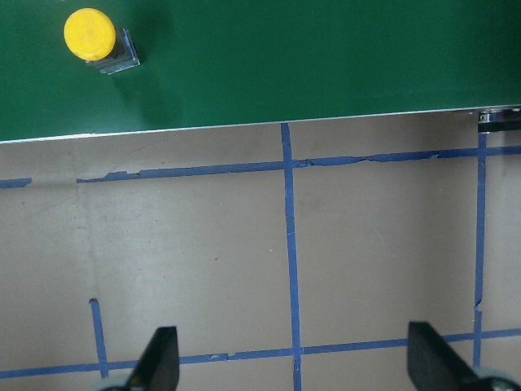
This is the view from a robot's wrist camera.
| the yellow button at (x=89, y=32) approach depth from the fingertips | 166mm. |
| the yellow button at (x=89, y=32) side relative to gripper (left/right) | Left. |
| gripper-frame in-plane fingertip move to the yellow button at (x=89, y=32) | 152mm to the left; 173mm up. |
